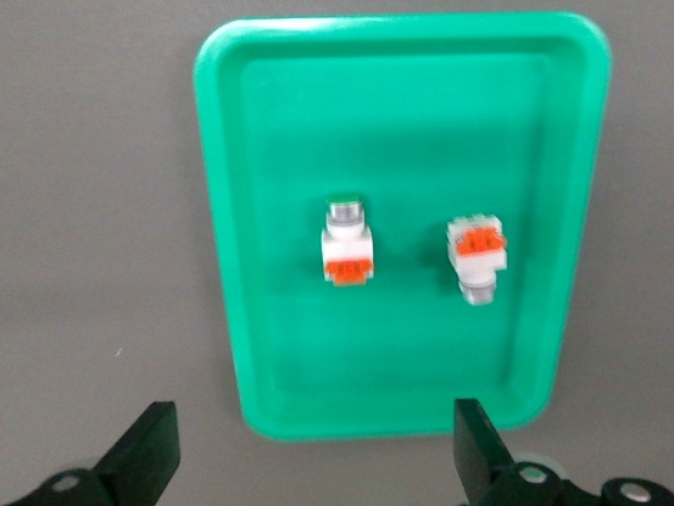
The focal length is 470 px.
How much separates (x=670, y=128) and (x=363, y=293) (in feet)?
0.85

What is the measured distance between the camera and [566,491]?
0.330 ft

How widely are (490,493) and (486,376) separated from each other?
0.34 metres

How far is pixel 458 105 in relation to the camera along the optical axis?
32.9 centimetres

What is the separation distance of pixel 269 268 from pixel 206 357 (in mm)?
104

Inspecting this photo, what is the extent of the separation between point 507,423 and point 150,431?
358 millimetres

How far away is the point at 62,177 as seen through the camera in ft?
1.13

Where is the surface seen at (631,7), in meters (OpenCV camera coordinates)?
(0.196, -0.163, 0.307)

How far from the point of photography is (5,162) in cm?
33.9

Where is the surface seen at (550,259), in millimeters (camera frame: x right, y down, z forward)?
(161, 5, 353)

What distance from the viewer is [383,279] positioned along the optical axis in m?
0.38

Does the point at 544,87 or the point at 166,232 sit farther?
the point at 166,232

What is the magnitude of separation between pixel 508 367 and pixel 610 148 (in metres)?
0.20

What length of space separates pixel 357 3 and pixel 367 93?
0.06m

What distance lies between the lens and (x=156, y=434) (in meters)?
0.14

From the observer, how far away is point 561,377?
42.6 centimetres

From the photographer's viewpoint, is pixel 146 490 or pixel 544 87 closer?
pixel 146 490

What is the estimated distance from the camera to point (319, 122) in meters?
0.33

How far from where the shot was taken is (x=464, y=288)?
361 mm

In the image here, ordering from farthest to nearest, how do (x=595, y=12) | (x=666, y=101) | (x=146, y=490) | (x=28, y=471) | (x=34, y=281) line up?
(x=28, y=471)
(x=34, y=281)
(x=666, y=101)
(x=595, y=12)
(x=146, y=490)

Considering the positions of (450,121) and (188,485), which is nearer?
(450,121)

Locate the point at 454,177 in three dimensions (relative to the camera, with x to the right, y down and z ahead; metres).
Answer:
(0.087, -0.056, 0.350)

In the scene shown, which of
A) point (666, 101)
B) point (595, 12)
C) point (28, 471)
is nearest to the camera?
point (595, 12)
